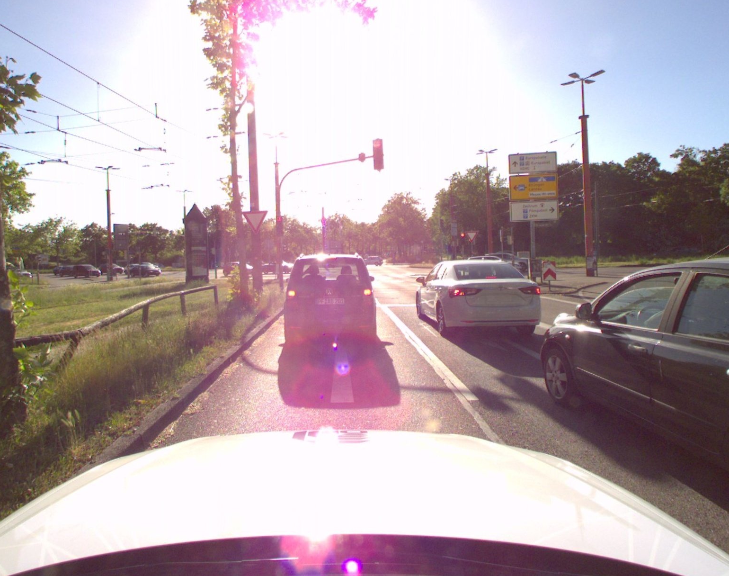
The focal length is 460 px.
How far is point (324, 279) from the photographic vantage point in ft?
32.2

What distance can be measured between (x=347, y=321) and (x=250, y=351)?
5.73 feet

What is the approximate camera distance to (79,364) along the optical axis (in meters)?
4.66

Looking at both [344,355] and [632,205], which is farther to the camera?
[632,205]

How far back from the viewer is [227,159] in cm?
1213

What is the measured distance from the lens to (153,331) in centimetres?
732

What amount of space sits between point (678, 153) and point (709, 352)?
77.6 metres

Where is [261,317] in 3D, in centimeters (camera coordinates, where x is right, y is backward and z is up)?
(-252, -1092, -70)

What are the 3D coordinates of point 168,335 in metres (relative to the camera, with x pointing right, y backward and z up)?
(-3.31, -7.47, -0.79)

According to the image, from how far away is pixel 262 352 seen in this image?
7.53m

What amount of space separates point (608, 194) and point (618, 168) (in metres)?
10.4

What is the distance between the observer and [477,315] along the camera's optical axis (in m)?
8.39

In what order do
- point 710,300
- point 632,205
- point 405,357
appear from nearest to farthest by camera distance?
point 710,300
point 405,357
point 632,205

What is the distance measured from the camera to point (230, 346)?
7388 millimetres

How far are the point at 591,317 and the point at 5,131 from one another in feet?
17.7

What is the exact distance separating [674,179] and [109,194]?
7278 centimetres

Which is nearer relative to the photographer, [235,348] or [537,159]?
[235,348]

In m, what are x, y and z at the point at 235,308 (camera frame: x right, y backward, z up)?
(-3.37, -11.57, -0.52)

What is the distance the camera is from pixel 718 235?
63.0 m

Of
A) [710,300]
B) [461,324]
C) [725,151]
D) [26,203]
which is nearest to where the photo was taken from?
[710,300]

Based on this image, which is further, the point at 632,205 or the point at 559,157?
the point at 632,205

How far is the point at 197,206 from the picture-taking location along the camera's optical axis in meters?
29.6

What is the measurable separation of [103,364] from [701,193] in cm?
8629
